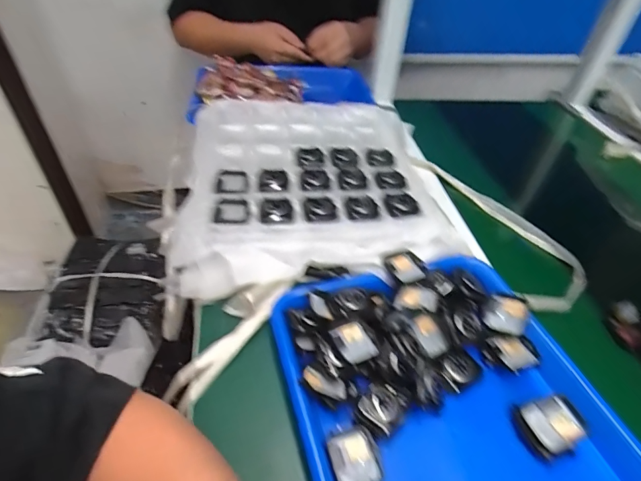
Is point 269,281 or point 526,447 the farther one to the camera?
point 269,281

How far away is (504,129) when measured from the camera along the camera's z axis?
2.904ft

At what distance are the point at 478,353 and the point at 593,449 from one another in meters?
0.11

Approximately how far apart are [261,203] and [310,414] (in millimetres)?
234

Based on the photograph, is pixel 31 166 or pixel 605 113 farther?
pixel 31 166

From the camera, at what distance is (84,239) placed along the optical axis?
117.6cm

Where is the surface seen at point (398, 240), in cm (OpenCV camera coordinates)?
(8.6, 0.0, 43.1)

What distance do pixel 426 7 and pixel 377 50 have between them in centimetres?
41.8

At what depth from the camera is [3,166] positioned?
1145 millimetres

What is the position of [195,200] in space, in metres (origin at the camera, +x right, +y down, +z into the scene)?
(-0.134, -0.043, 0.424)

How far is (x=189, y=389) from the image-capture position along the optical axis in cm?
34.7

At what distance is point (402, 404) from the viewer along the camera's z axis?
1.072 ft

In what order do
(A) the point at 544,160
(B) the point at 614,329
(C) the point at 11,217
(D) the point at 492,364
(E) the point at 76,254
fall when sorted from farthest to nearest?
(C) the point at 11,217 > (E) the point at 76,254 > (A) the point at 544,160 > (B) the point at 614,329 > (D) the point at 492,364

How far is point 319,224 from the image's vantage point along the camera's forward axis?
43.2 centimetres

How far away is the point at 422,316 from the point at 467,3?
3.419ft

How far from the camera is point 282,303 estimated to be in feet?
1.29

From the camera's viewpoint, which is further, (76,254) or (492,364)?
(76,254)

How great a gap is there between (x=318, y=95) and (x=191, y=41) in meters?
0.45

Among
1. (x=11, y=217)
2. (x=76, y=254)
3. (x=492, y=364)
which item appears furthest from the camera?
(x=11, y=217)

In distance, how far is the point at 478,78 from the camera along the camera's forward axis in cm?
125.1

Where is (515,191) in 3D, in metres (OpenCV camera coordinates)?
(0.479, -0.122, 0.971)

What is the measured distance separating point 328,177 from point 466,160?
55.9 cm

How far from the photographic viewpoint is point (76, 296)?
1013 millimetres
